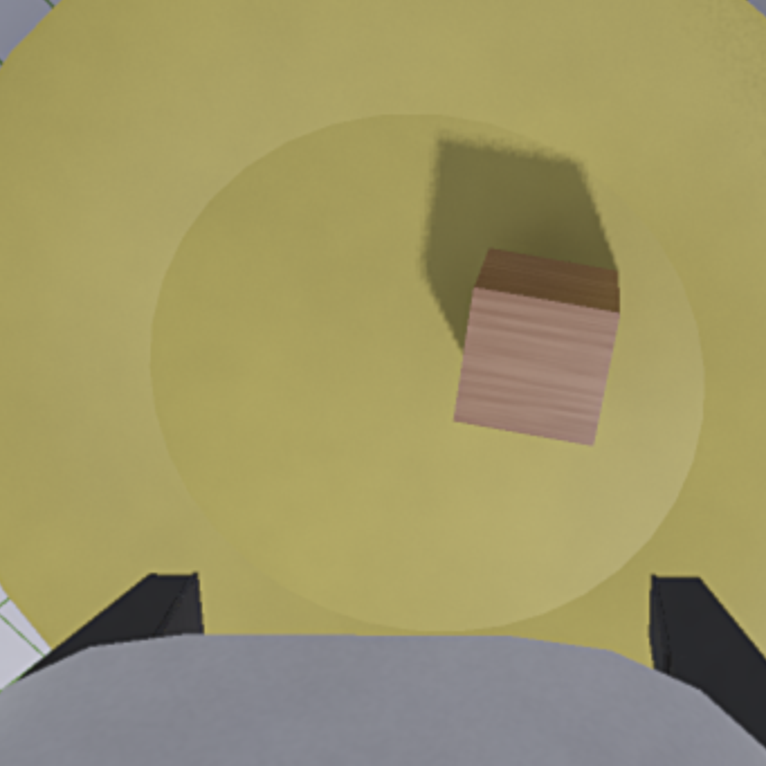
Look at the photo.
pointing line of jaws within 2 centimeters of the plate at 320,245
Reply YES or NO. NO.
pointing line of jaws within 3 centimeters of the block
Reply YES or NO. YES.
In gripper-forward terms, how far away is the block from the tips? Approx. 11.1 centimeters.
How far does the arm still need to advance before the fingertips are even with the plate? Approx. 14.8 centimeters.
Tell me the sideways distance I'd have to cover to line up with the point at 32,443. 12.7 centimeters to the left.
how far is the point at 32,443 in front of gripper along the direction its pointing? Approx. 14.4 centimeters.
